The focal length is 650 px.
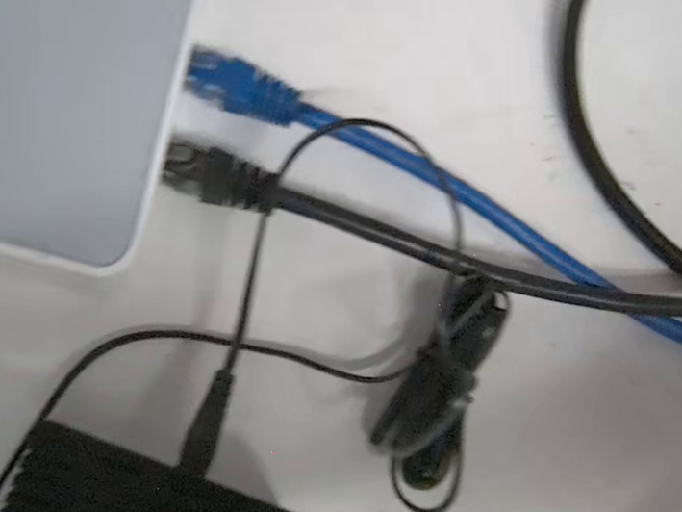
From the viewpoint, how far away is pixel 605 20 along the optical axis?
0.266 metres

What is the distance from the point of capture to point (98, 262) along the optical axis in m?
0.158

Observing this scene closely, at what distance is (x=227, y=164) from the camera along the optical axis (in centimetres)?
18.4

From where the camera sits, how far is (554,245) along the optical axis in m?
0.226

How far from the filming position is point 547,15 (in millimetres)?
257

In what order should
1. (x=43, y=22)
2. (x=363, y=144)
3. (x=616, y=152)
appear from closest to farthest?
(x=43, y=22), (x=363, y=144), (x=616, y=152)

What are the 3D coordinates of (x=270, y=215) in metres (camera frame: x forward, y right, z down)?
(0.200, -0.022, -0.011)

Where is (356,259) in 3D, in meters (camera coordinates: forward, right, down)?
(0.205, 0.004, 0.002)

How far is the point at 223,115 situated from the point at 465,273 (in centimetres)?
8.7

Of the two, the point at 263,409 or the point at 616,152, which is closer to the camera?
the point at 263,409

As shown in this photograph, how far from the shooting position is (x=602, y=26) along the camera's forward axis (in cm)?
26.5

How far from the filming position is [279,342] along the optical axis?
7.47 inches

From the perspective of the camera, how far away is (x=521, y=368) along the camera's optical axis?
0.699ft

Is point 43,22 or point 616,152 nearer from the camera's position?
point 43,22

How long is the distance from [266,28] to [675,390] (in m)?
0.178

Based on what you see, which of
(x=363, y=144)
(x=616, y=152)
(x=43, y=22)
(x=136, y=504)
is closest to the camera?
(x=136, y=504)

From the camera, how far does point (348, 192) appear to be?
0.210 metres

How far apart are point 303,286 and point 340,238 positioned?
0.019m

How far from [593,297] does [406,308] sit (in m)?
0.063

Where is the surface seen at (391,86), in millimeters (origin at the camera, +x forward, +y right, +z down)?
(227, 16, -53)

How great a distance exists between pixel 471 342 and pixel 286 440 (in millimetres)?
60

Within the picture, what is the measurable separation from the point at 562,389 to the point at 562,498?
3.2 cm

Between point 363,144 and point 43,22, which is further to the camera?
point 363,144
